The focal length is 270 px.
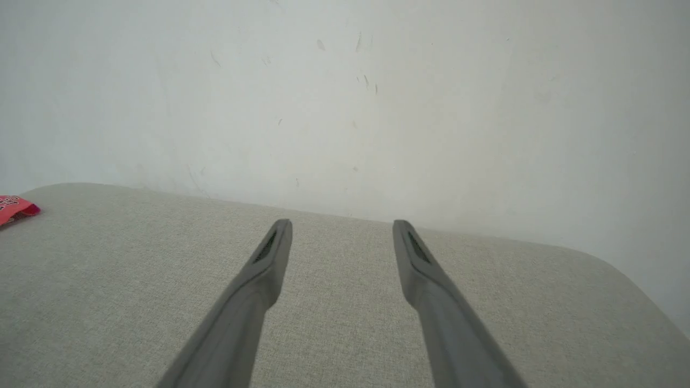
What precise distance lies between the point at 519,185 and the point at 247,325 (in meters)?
0.538

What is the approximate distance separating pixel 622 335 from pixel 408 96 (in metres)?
0.402

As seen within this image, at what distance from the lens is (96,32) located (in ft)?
1.633

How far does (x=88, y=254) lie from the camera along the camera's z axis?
31.9 cm

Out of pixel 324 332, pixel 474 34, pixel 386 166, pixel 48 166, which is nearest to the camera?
pixel 324 332

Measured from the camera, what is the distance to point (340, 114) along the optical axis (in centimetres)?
48.6

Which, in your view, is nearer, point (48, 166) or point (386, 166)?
point (386, 166)

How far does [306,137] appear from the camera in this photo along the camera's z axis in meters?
0.523

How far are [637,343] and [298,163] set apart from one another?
21.10 inches

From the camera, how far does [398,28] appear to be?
40.1cm

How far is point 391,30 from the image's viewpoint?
0.404m

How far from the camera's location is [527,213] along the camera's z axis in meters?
0.505

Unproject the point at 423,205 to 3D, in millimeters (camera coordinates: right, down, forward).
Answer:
(163, 25, 542)

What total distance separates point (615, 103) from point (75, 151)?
3.734ft

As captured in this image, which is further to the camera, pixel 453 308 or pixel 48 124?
pixel 48 124

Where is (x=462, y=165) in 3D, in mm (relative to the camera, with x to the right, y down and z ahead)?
(217, -50, 486)

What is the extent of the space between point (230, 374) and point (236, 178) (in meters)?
0.588

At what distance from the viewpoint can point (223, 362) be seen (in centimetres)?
6.2

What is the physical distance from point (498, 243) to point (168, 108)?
2.178 ft

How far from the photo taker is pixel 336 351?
23.2 cm

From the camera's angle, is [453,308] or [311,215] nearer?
[453,308]

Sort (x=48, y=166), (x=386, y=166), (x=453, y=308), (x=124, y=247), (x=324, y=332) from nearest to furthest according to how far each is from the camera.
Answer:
(x=453, y=308)
(x=324, y=332)
(x=124, y=247)
(x=386, y=166)
(x=48, y=166)

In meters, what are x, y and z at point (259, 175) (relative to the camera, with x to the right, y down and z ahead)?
(-0.187, -0.038, 0.591)
